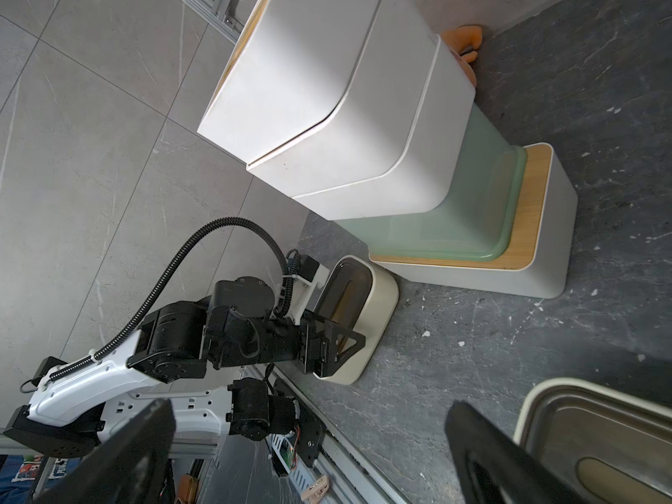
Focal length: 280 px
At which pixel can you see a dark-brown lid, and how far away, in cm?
[353, 285], 48 centimetres
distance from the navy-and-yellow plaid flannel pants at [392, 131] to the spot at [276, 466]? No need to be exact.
Not in frame.
